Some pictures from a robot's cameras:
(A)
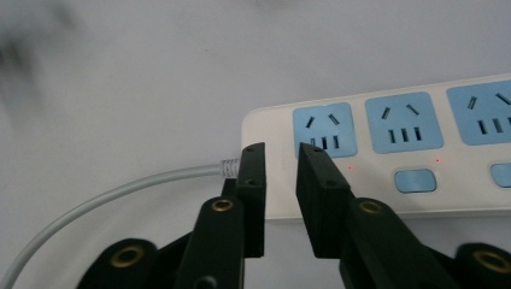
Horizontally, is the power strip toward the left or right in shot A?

right

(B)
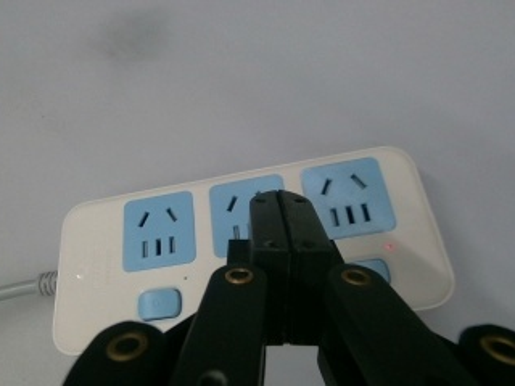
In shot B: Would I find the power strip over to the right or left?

left

